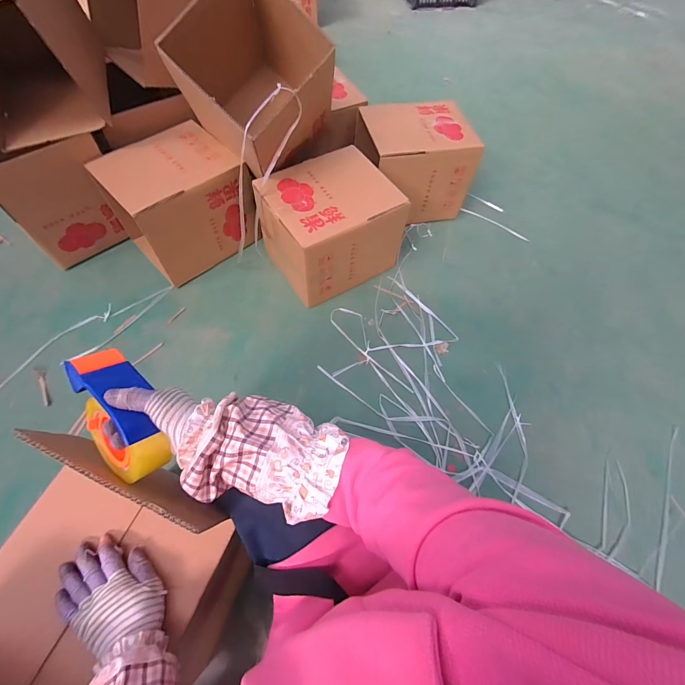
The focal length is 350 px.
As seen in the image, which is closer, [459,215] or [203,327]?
[203,327]

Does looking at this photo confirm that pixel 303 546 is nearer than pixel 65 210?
Yes

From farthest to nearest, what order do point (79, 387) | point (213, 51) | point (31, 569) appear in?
1. point (213, 51)
2. point (31, 569)
3. point (79, 387)

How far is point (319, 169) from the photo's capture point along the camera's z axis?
1028 millimetres

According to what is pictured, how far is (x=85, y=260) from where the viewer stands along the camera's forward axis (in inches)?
45.69

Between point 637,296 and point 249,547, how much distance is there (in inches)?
59.14

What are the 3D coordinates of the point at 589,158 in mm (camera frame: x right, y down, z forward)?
(1116, -832, 1565)

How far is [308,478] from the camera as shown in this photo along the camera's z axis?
0.376 m

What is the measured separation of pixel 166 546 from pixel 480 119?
7.183 feet

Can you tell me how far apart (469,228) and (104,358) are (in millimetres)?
1295

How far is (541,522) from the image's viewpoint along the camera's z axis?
23.9cm

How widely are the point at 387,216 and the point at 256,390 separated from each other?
624mm

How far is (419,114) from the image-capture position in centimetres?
118.6

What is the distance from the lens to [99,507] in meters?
0.514

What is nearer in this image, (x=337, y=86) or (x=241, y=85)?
(x=241, y=85)

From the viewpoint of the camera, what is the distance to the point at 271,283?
1.137 m

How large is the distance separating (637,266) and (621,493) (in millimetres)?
880

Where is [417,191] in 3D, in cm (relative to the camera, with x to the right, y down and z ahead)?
(26.2, -52.9, 121.5)

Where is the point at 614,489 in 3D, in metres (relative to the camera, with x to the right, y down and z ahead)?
(0.729, 0.394, 0.927)

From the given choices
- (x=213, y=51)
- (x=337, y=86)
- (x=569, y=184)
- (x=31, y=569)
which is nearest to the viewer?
(x=31, y=569)

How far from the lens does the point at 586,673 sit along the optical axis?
0.419 feet

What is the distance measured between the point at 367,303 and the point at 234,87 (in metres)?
0.756

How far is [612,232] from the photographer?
1.410 m
